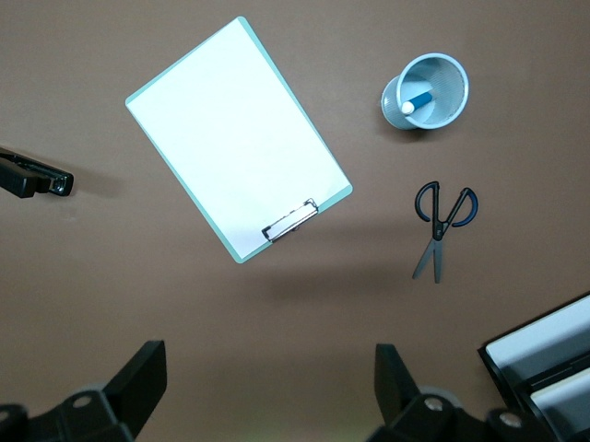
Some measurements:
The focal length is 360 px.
1. how wide would u say the clipboard at pixel (222,117) is
Round it.
about 22 cm
